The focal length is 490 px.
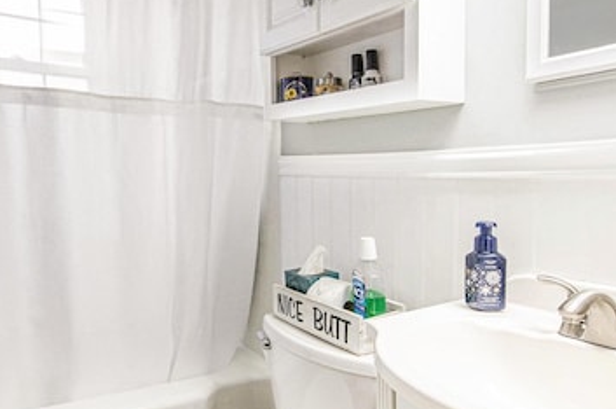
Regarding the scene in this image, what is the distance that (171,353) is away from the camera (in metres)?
1.78

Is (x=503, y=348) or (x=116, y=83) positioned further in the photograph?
(x=116, y=83)

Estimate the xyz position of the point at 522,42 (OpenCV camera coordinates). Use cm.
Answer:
(43, -34, 108)

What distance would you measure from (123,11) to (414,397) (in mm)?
1501

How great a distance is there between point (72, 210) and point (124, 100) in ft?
1.36

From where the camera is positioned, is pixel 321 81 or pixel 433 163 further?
pixel 321 81

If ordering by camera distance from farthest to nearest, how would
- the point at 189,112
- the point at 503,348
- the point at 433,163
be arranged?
1. the point at 189,112
2. the point at 433,163
3. the point at 503,348

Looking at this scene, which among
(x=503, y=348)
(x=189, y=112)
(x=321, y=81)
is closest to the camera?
(x=503, y=348)

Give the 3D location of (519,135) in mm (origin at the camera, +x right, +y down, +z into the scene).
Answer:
(432, -147, 1104)

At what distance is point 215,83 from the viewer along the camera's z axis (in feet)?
5.79

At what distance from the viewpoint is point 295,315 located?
1.32 meters

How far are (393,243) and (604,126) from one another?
0.55 m

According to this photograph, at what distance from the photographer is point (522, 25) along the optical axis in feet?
3.55

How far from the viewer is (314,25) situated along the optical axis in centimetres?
130

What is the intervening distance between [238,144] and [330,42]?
1.83 feet

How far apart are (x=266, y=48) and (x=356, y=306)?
80 centimetres

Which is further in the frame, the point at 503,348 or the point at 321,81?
the point at 321,81

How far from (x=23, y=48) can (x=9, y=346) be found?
37.5 inches

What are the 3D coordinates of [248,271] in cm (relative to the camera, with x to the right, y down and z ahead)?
(-24, 26, 191)

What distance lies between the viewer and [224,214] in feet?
5.98

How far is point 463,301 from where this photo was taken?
114 centimetres

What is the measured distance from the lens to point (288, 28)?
138 cm

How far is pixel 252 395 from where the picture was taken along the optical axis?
1828mm
